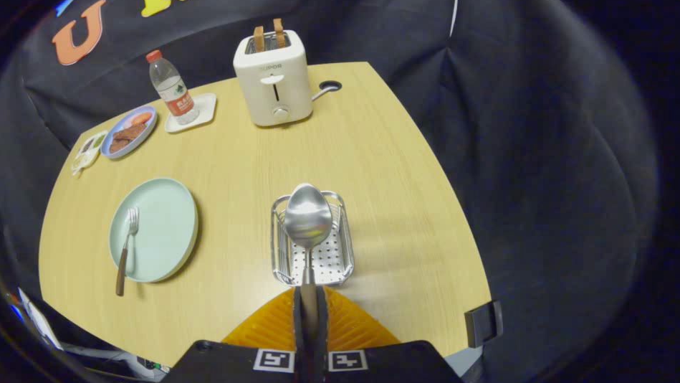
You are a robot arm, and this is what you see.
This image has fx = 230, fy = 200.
more distant of the spot at (337, 223) / the spot at (237, 31) = The spot at (237, 31)
depth to the spot at (455, 82) = 70.6 cm
the spot at (365, 281) distance from lens = 28.0 cm
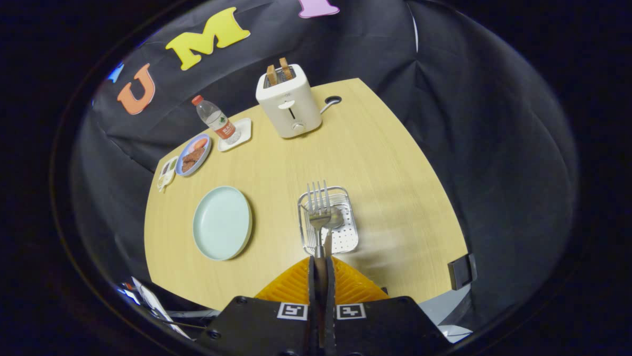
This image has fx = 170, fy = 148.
more distant of the spot at (456, 126) / the spot at (384, 196) = The spot at (456, 126)
depth to the spot at (309, 103) = 37.7 cm
the spot at (231, 260) distance from lens = 31.9 cm
